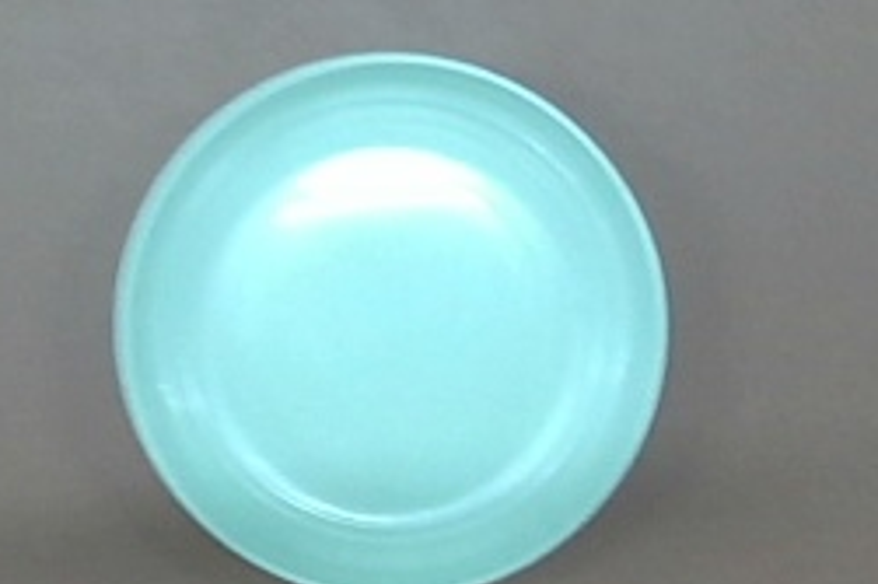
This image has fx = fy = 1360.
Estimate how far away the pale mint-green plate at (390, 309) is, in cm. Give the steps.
True size ≈ 19.8 cm
Edge pixels: (117, 328), (666, 328)
Size in the image = 666 - 117 = 549 px
Depth = focal length · true size / size in the image = 1360 · 19.8 / 549 = 49.0 cm
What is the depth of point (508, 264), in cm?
50.6
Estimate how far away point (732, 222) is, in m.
0.511
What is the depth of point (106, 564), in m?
0.528
